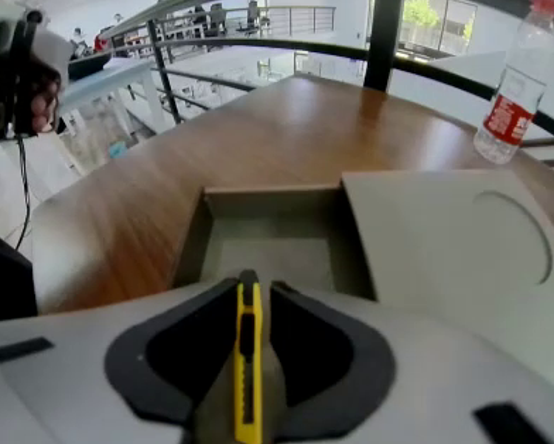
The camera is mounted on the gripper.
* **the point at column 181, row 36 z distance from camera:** 340.0 cm.
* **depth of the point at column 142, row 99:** 217.8 cm.
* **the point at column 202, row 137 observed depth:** 27.6 cm.
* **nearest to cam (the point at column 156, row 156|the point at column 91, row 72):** The point at column 156, row 156.
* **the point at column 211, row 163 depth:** 24.2 cm.
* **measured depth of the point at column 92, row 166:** 158.1 cm.
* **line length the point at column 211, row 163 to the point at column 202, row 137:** 6.5 cm.
